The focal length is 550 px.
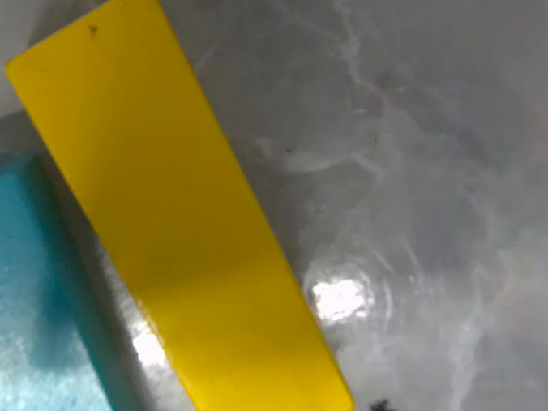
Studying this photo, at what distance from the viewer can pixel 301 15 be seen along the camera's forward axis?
110 millimetres

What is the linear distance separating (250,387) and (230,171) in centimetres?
4.3

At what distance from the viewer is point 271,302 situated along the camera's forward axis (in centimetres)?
11.6

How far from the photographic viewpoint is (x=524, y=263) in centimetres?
13.7

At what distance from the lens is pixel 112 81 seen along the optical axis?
9.6 cm

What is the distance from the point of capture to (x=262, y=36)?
11.0 centimetres

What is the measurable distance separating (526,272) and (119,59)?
10.0 centimetres

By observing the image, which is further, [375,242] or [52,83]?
[375,242]

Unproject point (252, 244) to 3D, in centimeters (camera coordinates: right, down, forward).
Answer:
(-0.5, 0.7, 11.1)

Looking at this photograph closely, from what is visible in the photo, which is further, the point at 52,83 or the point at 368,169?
the point at 368,169

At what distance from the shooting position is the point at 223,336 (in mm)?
116

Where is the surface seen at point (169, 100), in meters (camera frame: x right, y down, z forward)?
(-0.020, -0.018, 0.099)

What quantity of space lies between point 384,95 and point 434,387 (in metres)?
0.066

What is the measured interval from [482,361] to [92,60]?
4.29 inches

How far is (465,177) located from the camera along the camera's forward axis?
12.8 centimetres

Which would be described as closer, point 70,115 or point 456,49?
point 70,115

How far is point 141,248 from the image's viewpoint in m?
0.107

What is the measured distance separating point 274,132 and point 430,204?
0.122ft

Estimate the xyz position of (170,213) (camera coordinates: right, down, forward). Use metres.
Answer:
(-0.021, 0.001, 0.106)

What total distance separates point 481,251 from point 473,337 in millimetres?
20

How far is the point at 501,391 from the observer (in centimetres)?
14.6
